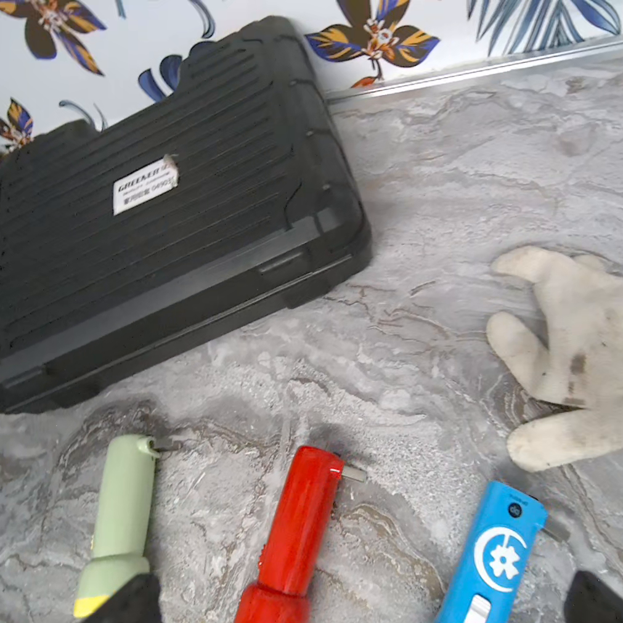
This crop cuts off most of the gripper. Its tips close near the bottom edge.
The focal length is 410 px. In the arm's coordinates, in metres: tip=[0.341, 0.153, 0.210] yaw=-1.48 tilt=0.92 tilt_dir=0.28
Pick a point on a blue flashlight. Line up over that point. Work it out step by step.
Blue flashlight: pixel (482, 590)
Going straight down, the gripper lands at: (438, 578)
Error right in the picture: about 0.027 m
Error up in the picture: about -0.004 m
Picture right, in the arm's axes = (cos(yaw), sin(yaw)) = (cos(-1.48), sin(-1.48)) = (0.091, -0.996)
Picture up, in the arm's axes = (-sin(yaw), cos(yaw)) = (0.996, 0.091)
Move = error right * picture right + error up * picture up = 0.027 * (0.091, -0.996) + (-0.004) * (0.996, 0.091) = (-0.002, -0.027) m
Goal = tip + move = (0.341, 0.153) + (-0.002, -0.027) = (0.339, 0.126) m
Length of the move = sqrt((-0.002)^2 + (-0.027)^2) = 0.027 m
Lined up before moving (within 0.02 m)? 0.027 >= 0.02, so no
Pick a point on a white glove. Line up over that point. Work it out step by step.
White glove: pixel (618, 358)
Going straight down, the gripper lands at: (438, 578)
Error right in the picture: about 0.128 m
Error up in the picture: about 0.124 m
Picture right, in the arm's axes = (cos(yaw), sin(yaw)) = (cos(-1.48), sin(-1.48)) = (0.091, -0.996)
Picture up, in the arm's axes = (-sin(yaw), cos(yaw)) = (0.996, 0.091)
Move = error right * picture right + error up * picture up = 0.128 * (0.091, -0.996) + 0.124 * (0.996, 0.091) = (0.135, -0.116) m
Goal = tip + move = (0.341, 0.153) + (0.135, -0.116) = (0.476, 0.037) m
Length of the move = sqrt(0.135^2 + (-0.116)^2) = 0.178 m
Lined up before moving (within 0.02 m)? 0.178 >= 0.02, so no
